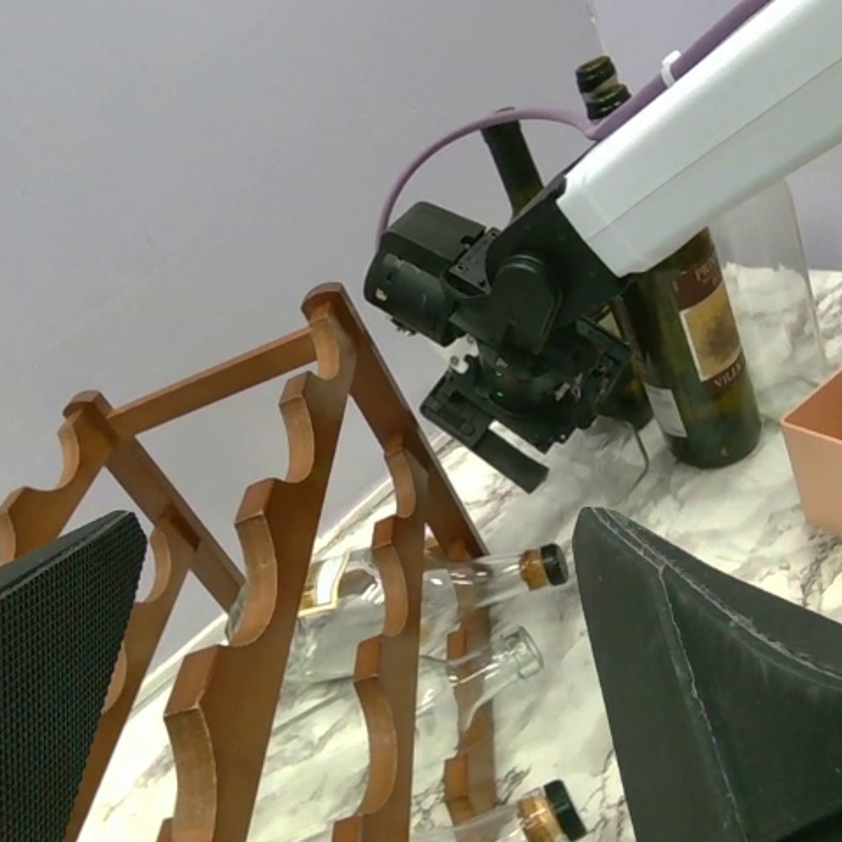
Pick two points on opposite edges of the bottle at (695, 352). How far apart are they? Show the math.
Physical size ≈ 6.7 cm
Endpoints: (645, 368), (739, 340)
Size in pixels = √((739 − 645)² + (368 − 340)²) = 98 px
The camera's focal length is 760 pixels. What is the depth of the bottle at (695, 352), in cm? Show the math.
Depth = focal length × physical size / size in pixels = 760 × 6.7 / 98 = 52.0 cm
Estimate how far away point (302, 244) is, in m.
0.70
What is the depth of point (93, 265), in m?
0.60
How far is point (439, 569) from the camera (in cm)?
57.4
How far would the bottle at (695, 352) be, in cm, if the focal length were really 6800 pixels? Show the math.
Depth = focal length × physical size / size in pixels = 6800 × 6.7 / 98 = 464.9 cm
